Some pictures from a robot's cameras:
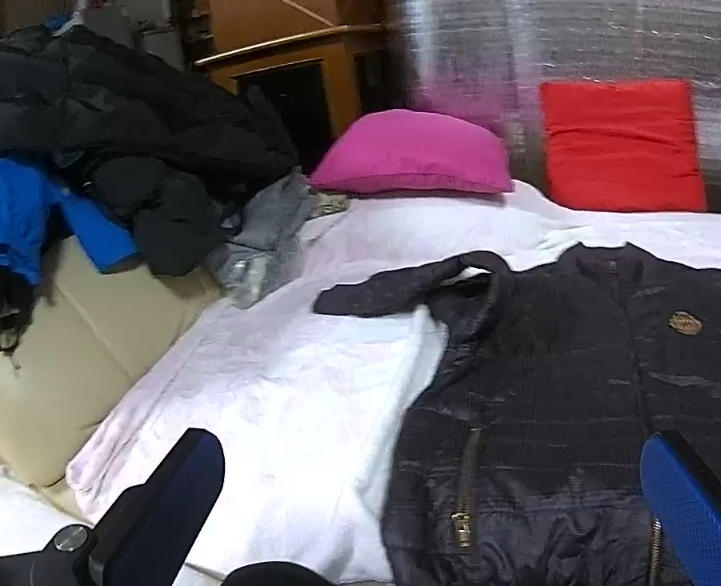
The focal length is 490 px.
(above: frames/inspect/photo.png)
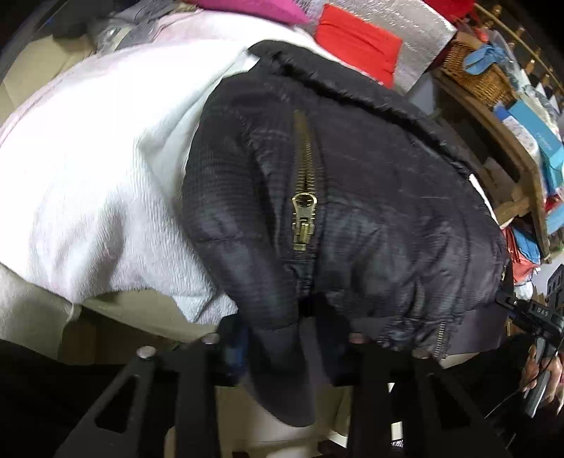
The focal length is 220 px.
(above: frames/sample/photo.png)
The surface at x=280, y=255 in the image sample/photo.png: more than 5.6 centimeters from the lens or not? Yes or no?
yes
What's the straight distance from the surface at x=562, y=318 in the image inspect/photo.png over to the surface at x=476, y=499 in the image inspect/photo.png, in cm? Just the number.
31.5
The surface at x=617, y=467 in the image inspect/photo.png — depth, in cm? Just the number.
35.8
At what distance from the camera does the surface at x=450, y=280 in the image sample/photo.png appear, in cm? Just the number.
12.3
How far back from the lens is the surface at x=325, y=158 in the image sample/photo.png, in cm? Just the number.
11.7
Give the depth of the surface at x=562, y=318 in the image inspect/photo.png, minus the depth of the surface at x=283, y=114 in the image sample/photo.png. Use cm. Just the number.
48.5
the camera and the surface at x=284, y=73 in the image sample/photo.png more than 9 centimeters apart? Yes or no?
yes
